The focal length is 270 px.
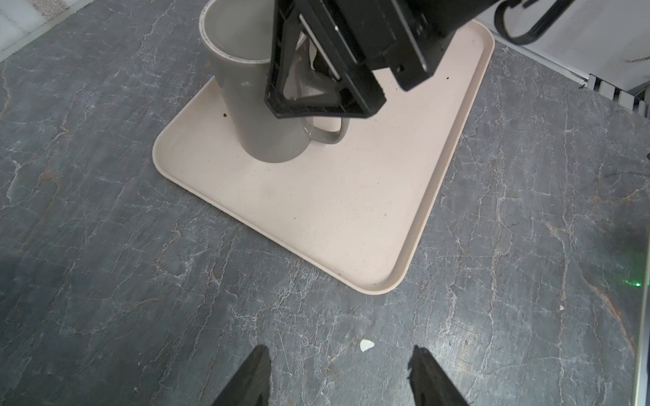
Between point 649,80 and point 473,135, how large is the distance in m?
0.342

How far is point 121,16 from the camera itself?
0.350m

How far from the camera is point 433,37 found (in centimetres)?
11.8

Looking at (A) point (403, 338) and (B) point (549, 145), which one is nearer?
(A) point (403, 338)

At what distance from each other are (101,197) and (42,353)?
0.122 meters

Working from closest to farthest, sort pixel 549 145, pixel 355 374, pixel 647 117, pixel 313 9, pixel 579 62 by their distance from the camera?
pixel 313 9 < pixel 355 374 < pixel 549 145 < pixel 647 117 < pixel 579 62

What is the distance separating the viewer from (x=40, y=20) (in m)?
0.364

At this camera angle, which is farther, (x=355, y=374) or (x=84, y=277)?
(x=84, y=277)

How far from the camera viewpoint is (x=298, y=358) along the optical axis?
222 millimetres

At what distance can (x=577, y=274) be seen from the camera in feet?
0.830

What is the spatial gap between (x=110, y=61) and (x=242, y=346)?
0.331m

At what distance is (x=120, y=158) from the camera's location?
0.924ft

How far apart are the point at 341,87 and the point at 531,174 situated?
11.18 inches

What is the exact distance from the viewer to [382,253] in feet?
0.828

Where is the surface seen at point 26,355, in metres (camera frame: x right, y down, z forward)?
(-0.227, 0.109, 0.220)

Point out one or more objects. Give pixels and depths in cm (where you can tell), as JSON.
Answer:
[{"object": "small white chip", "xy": [367, 345], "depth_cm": 22.7}, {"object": "beige tray", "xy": [325, 218], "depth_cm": 26.2}, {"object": "grey mug", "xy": [258, 94]}]

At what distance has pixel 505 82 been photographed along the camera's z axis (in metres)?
0.340

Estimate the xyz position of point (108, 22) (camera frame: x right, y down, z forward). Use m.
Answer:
(-0.261, -0.204, 0.346)
